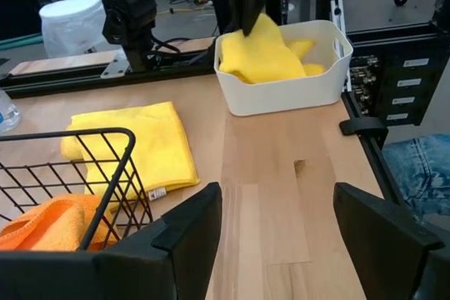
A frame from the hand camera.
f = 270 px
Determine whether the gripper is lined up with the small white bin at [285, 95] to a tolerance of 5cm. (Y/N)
Y
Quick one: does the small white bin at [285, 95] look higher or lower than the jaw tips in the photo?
In the photo, the small white bin at [285, 95] appears higher than the jaw tips.
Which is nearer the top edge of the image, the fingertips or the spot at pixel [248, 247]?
The fingertips are nearer the top of the image than the spot at pixel [248, 247].
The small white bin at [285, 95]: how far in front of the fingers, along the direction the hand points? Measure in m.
The axial distance from the jaws to the small white bin at [285, 95] is 0.315m.
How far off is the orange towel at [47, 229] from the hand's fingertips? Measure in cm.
The gap between the jaw tips and the orange towel at [47, 229] is about 22.6cm.
